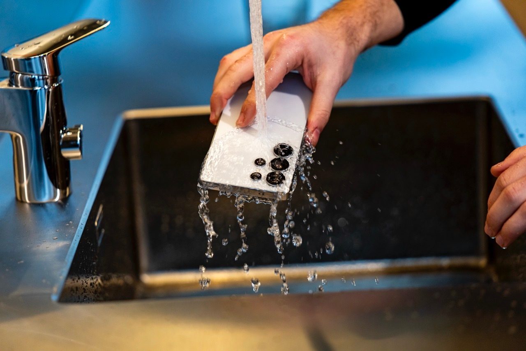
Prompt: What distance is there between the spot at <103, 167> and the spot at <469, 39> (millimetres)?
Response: 449

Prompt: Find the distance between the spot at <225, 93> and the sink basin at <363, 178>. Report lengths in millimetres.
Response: 197

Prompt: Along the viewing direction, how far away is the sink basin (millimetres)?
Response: 899

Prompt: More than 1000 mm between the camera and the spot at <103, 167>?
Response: No.

